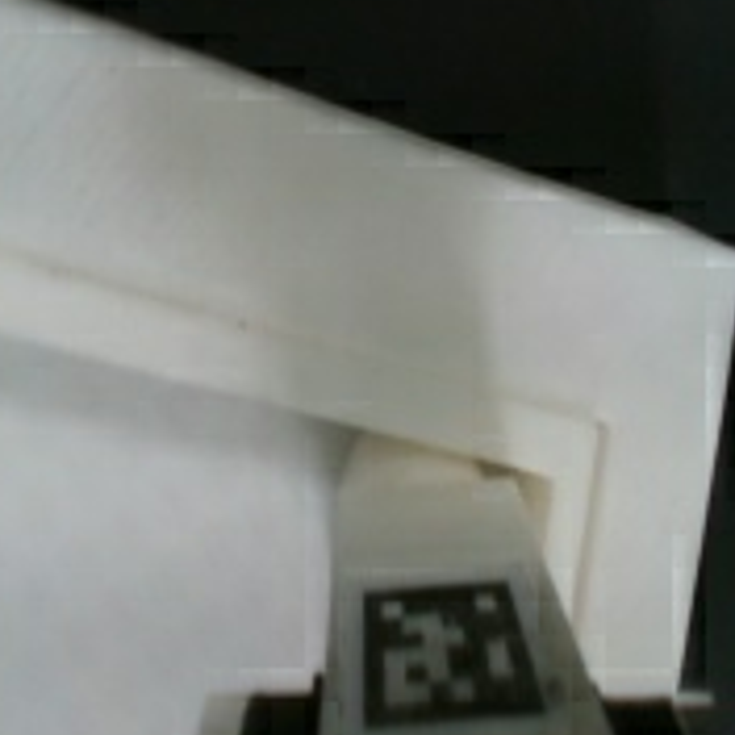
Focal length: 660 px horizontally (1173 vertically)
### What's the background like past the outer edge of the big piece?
It's plain and very dark, almost black.

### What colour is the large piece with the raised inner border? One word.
White

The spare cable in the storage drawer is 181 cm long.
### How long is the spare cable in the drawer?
181 cm

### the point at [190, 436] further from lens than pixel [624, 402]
yes

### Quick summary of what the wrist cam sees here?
A gripper finger with a square black-and-white marker is up against the inside corner of a white, raised-edge piece, with a dark area beyond it.

